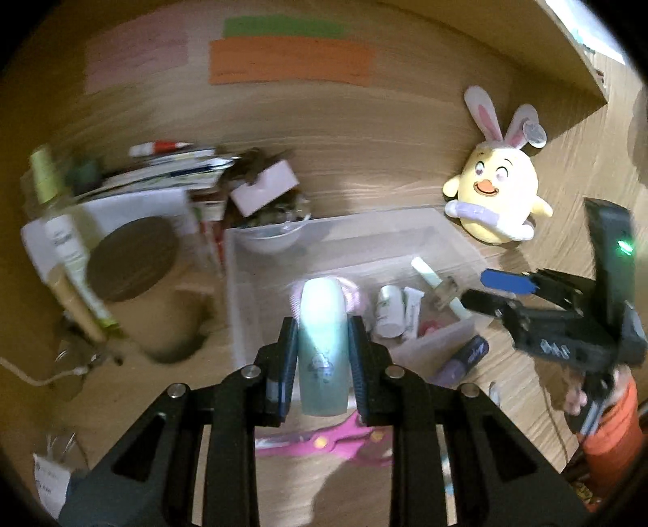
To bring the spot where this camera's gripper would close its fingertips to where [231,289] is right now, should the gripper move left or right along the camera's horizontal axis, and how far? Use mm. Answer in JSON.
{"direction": "left", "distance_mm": 69}

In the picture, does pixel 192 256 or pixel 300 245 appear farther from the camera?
pixel 300 245

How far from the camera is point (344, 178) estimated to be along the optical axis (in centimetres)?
36.5

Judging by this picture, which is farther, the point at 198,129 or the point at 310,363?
the point at 198,129

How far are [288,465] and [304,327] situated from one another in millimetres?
135

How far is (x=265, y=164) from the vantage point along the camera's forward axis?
10.10 inches

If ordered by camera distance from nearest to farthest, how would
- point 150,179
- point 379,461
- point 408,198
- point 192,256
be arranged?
point 379,461
point 150,179
point 192,256
point 408,198

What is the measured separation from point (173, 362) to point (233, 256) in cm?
12.3

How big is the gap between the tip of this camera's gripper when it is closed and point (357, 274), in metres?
0.18

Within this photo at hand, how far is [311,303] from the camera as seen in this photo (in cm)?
11.7

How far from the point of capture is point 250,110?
0.845 ft

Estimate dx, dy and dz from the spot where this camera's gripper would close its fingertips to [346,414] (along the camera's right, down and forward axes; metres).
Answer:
(0.019, 0.094, 0.052)

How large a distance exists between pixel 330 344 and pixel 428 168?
399 mm

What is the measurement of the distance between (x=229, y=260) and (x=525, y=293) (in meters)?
0.27

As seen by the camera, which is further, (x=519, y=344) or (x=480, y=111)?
(x=480, y=111)

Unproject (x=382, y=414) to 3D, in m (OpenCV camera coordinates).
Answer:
(0.018, 0.046, 0.063)

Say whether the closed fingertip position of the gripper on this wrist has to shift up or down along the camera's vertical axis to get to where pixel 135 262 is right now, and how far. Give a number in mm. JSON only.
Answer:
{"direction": "up", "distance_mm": 34}

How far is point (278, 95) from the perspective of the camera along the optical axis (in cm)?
25.5

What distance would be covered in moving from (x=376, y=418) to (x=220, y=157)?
0.23m

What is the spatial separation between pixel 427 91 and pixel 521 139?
192 millimetres

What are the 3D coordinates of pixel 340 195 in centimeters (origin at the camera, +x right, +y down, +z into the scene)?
(2.6, -10.5, 38.2)

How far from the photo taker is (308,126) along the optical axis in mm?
295

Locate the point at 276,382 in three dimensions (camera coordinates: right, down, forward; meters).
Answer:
(-0.016, 0.041, 0.076)

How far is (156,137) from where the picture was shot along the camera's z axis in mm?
232

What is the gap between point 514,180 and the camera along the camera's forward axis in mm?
288

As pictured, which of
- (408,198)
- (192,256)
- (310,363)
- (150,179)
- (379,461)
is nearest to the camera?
(310,363)

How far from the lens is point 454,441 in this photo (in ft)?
0.17
